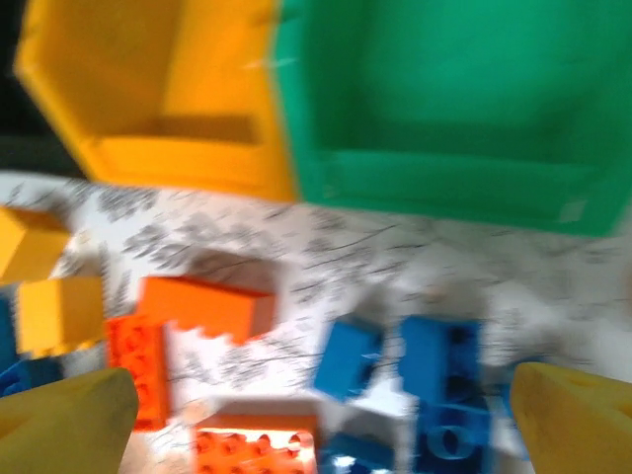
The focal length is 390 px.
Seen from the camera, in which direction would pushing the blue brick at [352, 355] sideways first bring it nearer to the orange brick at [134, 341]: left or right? Left
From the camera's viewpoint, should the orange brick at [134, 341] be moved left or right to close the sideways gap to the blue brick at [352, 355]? Right
